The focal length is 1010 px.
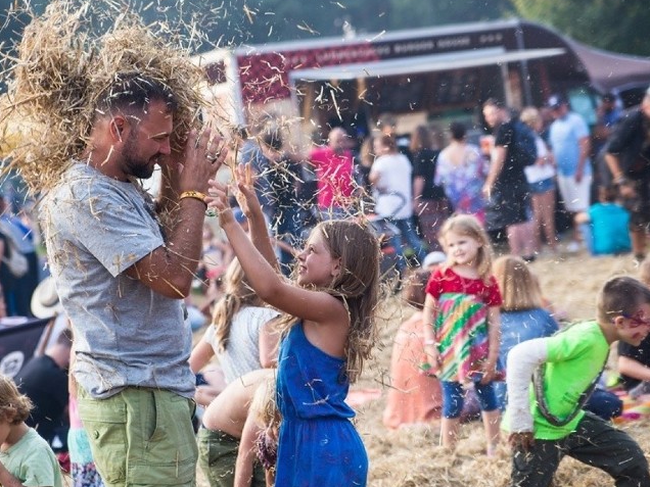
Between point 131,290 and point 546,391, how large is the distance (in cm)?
228

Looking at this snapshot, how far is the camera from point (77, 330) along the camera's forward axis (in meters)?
3.38

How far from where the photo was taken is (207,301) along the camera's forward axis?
34.6ft

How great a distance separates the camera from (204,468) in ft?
15.8

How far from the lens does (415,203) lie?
12.3 m

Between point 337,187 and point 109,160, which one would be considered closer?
point 109,160

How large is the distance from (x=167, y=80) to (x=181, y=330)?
0.90 m

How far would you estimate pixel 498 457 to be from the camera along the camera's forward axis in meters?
5.87

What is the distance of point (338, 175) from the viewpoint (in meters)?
4.45

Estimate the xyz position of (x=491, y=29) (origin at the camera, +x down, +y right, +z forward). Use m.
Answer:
(-3.96, 3.06, 18.62)

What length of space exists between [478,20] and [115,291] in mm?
50345

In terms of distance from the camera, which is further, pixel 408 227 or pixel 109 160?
pixel 408 227

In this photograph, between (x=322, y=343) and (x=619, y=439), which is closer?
(x=322, y=343)

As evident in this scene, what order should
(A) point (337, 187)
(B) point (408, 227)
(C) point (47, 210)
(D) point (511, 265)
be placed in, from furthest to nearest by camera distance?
(B) point (408, 227), (D) point (511, 265), (A) point (337, 187), (C) point (47, 210)

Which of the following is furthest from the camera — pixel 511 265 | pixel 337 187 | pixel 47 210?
pixel 511 265

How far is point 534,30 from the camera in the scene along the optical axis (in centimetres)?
1954

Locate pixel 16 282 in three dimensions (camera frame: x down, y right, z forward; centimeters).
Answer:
(43, -343, 1119)

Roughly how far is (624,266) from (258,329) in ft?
24.3

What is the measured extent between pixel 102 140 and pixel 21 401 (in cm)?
155

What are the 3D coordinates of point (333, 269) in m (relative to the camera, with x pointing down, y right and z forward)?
(0.09, 0.03, 3.71)

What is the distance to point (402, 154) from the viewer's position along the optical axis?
12.3 meters

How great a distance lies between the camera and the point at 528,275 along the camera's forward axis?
21.1ft

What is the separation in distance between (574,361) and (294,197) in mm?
1542
